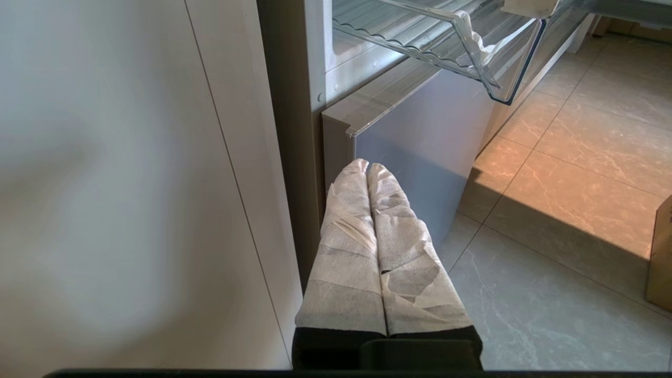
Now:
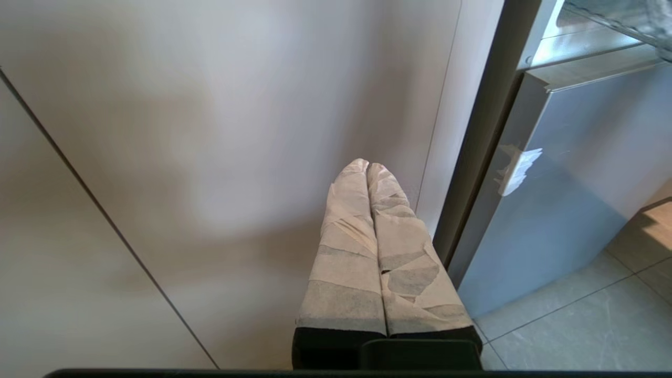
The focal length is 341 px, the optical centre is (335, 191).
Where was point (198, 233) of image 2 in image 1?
out of view
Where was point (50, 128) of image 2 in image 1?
out of view
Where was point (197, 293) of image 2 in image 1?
out of view
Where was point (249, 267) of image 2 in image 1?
out of view
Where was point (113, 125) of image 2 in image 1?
out of view
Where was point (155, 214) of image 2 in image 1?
out of view
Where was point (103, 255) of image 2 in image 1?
out of view
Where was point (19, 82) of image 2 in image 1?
out of view
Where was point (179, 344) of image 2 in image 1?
out of view
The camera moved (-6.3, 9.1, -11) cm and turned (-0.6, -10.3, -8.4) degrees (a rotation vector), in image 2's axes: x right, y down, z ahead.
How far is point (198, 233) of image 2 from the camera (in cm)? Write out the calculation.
Same point in image 1: out of view, so can't triangulate
Depth ≈ 50.7 cm
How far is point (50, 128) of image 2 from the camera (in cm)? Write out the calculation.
Same point in image 1: out of view, so can't triangulate
Depth ≈ 32.9 cm
